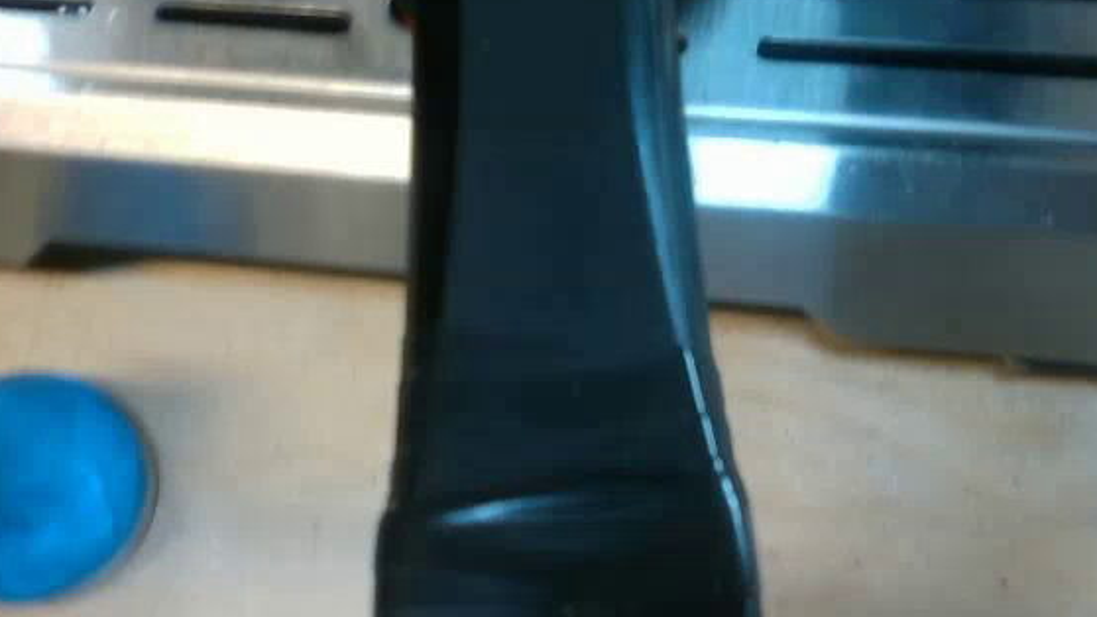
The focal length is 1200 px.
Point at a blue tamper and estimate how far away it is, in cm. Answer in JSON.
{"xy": [20, 488], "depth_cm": 22.2}
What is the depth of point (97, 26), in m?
0.229
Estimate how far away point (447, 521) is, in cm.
7.9
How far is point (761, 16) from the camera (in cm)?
21.7
